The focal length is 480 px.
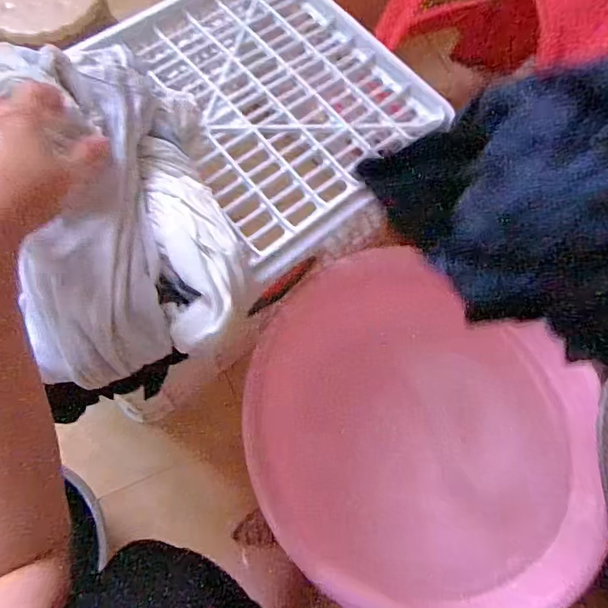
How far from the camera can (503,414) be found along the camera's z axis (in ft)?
2.031

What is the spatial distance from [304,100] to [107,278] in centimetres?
31.4

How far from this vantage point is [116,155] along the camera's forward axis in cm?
35.7

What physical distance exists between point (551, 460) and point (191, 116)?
1.842 ft

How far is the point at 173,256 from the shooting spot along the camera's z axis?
341 mm

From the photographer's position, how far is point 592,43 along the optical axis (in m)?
0.447

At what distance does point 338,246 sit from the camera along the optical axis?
601mm

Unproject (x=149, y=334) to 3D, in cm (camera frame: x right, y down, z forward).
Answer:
(-11.4, 2.2, 33.8)

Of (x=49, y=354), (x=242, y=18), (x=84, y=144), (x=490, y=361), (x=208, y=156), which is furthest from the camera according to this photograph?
(x=490, y=361)

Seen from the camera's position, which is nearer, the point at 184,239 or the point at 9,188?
the point at 9,188

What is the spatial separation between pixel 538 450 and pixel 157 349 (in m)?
0.480

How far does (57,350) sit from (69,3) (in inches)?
24.82

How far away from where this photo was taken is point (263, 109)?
0.504m

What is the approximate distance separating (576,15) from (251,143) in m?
0.317

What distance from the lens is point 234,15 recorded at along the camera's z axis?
546 mm

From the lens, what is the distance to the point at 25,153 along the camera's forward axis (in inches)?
8.99

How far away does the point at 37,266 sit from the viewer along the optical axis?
0.325 m

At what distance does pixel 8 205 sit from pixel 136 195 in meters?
0.163

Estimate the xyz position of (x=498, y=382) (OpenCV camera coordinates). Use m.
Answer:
(0.235, 0.094, 0.626)

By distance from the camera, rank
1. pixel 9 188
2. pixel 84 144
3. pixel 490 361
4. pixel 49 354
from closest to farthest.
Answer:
pixel 9 188 < pixel 84 144 < pixel 49 354 < pixel 490 361

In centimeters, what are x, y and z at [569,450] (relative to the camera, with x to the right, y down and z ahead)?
(30.2, 16.7, 60.0)

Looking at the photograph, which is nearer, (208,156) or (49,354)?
(49,354)

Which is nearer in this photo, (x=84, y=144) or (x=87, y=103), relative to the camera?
(x=84, y=144)
